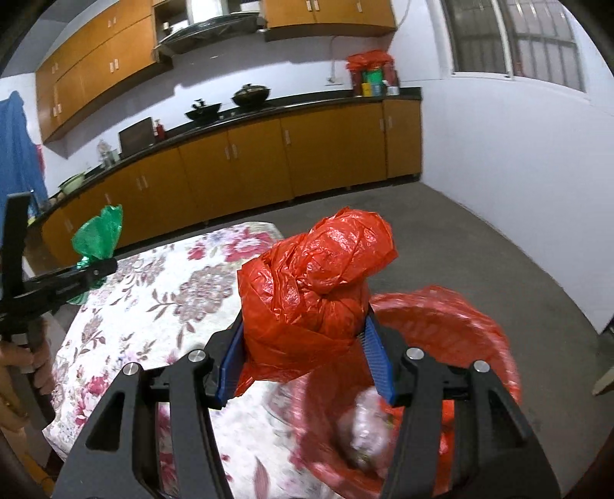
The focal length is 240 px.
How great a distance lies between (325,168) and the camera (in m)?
1.70

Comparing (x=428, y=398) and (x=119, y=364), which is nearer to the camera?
(x=428, y=398)

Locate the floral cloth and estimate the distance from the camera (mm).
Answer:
(153,307), 374 mm

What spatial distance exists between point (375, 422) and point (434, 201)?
1.68 m

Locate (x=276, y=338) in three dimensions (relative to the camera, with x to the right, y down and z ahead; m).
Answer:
(-0.012, 0.035, 0.088)

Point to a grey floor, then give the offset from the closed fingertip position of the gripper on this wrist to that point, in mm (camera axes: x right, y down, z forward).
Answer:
[460, 238], offset (903, -103, 1048)

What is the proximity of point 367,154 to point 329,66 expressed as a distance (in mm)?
980

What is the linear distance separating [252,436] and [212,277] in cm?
30.5

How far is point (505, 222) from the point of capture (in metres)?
1.07

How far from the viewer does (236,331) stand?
0.09 m

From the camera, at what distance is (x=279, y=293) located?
0.09 meters

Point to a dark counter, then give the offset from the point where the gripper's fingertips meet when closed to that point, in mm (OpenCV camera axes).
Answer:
[281,107], offset (-168, -1000, 1271)

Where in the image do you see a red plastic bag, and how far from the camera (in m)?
(318, 276), 0.093 m

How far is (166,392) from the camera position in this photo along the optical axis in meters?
0.06

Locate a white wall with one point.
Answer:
(518,172)

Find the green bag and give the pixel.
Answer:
(99, 234)

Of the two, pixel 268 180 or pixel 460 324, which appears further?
pixel 268 180

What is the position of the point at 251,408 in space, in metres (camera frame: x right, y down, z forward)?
(-0.061, 0.175, 0.213)

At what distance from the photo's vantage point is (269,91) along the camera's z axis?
4.928 ft

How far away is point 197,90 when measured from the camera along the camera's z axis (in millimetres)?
1591

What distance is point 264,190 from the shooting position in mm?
1699

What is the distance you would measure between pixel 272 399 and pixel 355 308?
19.7cm

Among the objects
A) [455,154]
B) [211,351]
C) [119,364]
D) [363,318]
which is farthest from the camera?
[455,154]
